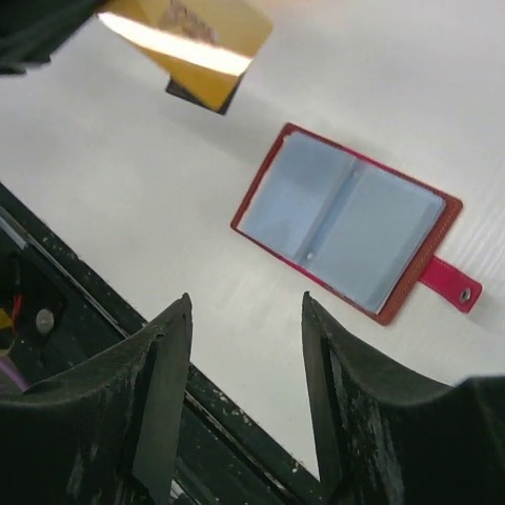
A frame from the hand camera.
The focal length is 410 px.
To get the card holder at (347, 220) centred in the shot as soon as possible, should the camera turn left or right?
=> right
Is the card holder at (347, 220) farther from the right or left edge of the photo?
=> left
